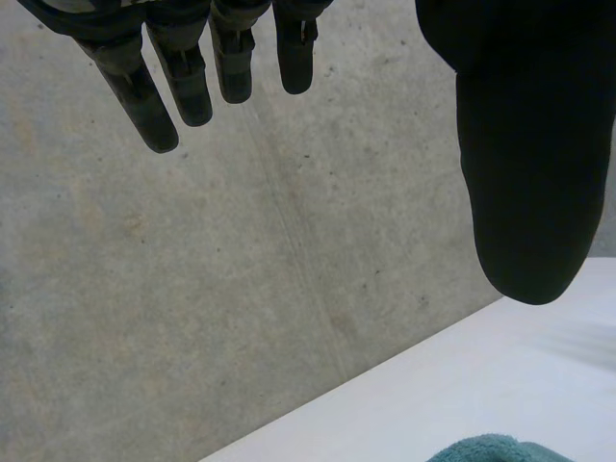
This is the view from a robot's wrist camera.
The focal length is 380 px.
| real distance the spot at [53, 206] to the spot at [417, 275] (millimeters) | 659 |
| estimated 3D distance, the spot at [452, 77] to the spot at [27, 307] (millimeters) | 905 |
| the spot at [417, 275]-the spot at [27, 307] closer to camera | spot at [27, 307] |
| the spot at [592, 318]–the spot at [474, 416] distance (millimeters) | 298 |
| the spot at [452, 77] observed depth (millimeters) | 823 |
